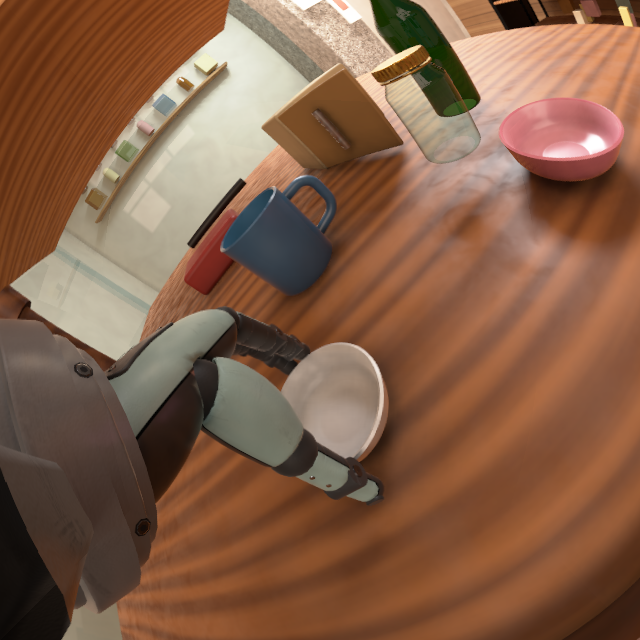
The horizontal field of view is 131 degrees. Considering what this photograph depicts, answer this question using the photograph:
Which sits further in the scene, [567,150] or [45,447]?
[567,150]

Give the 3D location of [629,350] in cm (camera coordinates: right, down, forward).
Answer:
(14.1, 1.4, 7.0)

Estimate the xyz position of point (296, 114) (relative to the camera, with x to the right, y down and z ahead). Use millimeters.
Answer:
(-33, -290, 320)

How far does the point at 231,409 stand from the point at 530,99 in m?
0.39

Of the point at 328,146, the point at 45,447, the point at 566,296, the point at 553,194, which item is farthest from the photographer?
the point at 328,146

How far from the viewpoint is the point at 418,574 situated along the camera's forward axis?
0.09m

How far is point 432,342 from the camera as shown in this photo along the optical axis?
0.506 ft

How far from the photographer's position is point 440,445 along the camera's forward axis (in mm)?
121

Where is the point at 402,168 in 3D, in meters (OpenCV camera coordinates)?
(0.092, -0.169, 0.271)

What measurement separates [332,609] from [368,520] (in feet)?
0.21

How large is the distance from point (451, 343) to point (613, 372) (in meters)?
0.09

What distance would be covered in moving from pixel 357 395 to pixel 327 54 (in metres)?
2.92

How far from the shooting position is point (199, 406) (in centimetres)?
6.5

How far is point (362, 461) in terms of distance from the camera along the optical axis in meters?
0.14

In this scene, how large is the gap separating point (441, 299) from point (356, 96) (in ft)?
0.85

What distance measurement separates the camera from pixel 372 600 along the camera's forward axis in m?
0.09

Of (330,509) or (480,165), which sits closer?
(330,509)

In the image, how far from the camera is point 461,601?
0.07m

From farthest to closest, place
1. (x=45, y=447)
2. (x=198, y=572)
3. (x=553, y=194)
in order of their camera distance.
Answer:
(x=198, y=572) > (x=553, y=194) > (x=45, y=447)

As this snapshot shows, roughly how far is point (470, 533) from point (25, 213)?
3.338ft

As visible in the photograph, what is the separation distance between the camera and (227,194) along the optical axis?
0.52 m

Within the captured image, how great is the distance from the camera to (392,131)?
0.28 metres

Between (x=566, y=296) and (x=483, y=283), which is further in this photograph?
(x=483, y=283)
